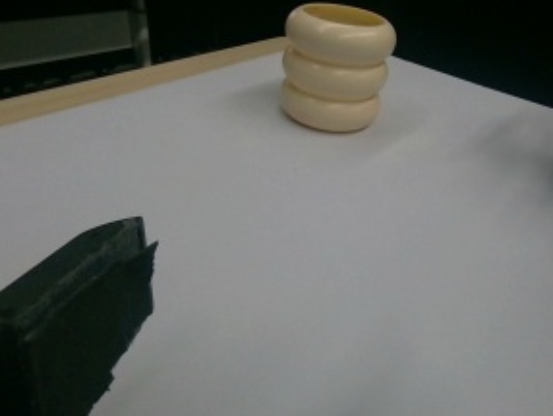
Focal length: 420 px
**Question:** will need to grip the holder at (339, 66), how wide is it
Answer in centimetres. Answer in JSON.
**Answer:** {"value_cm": 10}

